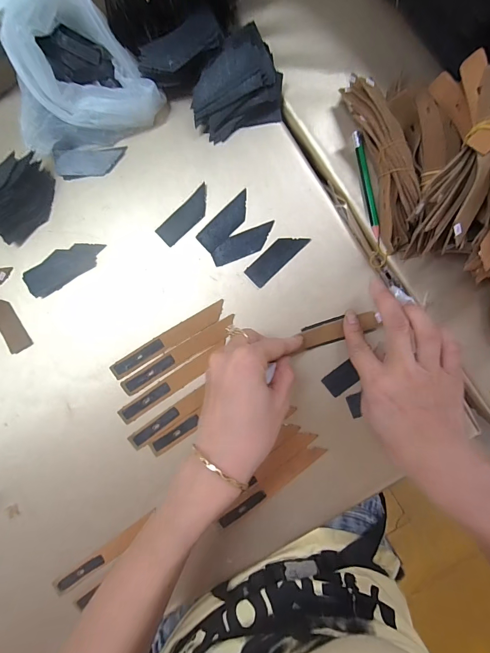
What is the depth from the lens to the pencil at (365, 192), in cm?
31.1
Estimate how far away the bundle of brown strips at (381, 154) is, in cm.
29.6
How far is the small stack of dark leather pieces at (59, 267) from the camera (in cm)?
32.8
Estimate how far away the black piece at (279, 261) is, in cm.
32.0
